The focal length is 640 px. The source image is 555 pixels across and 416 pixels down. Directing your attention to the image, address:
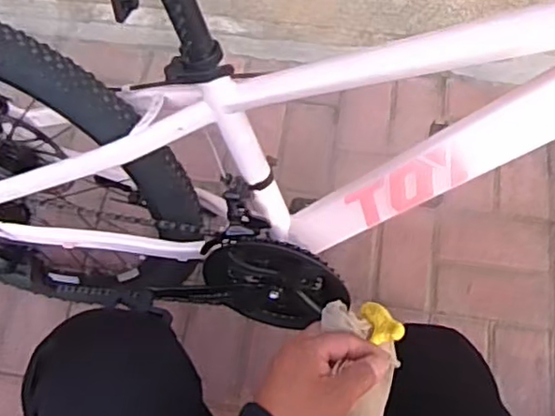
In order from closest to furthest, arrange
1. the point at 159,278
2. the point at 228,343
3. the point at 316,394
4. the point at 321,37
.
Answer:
the point at 316,394
the point at 159,278
the point at 228,343
the point at 321,37

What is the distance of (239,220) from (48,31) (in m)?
0.876

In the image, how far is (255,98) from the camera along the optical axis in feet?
2.083

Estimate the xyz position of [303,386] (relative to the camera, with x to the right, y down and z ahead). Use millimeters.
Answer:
(21, 141, 492)

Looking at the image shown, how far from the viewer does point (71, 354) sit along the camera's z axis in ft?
1.767

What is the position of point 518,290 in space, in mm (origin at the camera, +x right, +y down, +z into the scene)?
(406, 141, 1054)

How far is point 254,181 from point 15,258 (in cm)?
39.9

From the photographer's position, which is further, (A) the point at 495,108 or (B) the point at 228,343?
(B) the point at 228,343

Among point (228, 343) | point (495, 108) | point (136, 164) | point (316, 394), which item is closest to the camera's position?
point (316, 394)

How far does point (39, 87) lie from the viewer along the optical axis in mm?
668

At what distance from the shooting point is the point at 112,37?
135.8 centimetres

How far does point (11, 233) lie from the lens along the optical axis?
2.708 ft

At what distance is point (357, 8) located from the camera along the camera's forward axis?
1403mm

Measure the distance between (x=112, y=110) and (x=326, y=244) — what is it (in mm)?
279

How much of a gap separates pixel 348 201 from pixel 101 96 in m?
0.282

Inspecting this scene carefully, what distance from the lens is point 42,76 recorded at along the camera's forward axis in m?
0.663

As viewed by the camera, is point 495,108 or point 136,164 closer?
point 495,108

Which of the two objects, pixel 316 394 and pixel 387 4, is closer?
pixel 316 394

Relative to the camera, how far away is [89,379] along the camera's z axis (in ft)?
1.730

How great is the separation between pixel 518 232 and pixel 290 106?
482mm

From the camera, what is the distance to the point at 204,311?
1.041 meters

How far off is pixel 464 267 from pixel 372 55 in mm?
590

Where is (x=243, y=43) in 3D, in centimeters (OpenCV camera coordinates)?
(-6.7, -32.9, 133.6)
